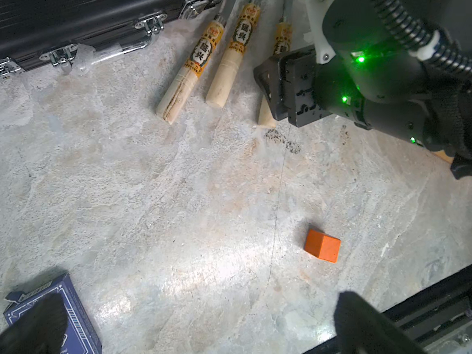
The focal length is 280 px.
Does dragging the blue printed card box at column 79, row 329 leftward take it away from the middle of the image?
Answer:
Yes
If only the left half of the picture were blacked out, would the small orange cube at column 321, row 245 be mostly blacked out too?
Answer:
No
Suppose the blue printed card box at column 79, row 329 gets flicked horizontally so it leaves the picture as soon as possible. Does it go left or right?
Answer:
Left
